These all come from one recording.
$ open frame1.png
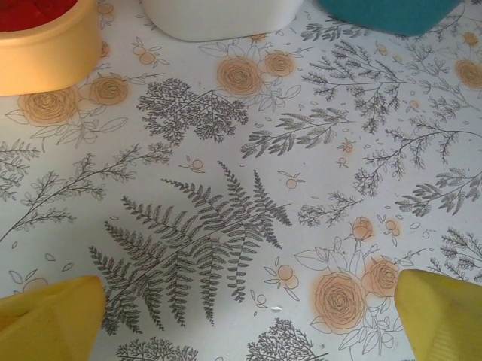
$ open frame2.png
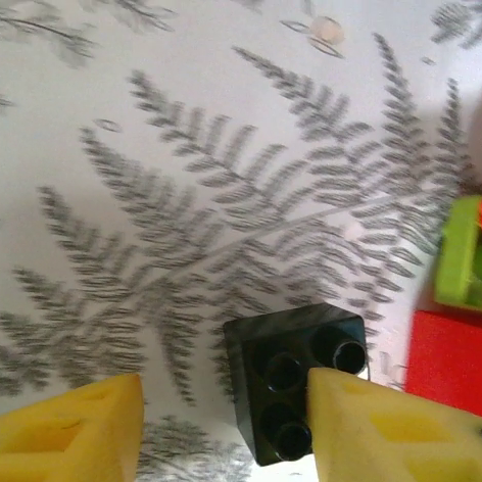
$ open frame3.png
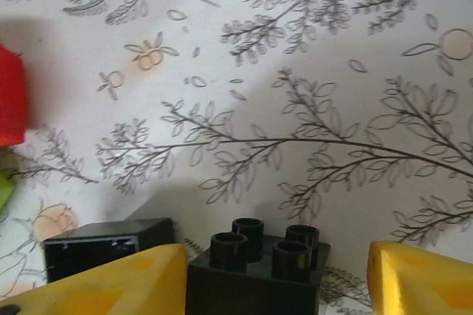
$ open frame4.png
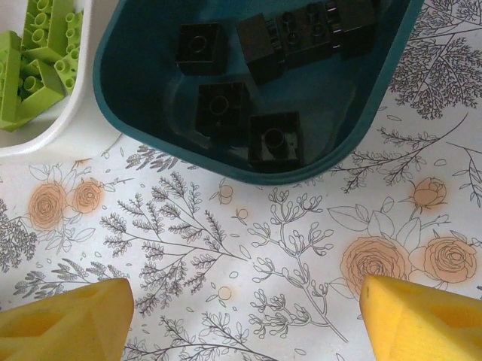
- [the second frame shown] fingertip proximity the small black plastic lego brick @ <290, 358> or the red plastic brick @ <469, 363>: the small black plastic lego brick
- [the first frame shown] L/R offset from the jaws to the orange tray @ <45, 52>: 0.12 m left
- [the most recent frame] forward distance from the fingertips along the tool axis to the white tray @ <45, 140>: 0.10 m
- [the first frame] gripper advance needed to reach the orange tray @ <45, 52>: 0.12 m
